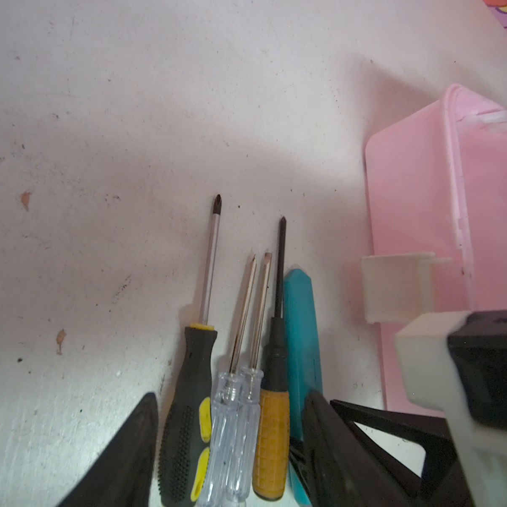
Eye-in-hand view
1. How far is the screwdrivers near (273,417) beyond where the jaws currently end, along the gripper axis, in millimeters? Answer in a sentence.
Along where the gripper points, the separation between its tips and the screwdrivers near (273,417) is 50 mm.
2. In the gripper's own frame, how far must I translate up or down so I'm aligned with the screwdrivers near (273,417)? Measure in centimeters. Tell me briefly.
It's 7.5 cm down.
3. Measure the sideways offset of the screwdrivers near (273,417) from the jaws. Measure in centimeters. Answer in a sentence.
The horizontal offset in the image from the tool tip to the screwdrivers near (273,417) is 2.8 cm right.
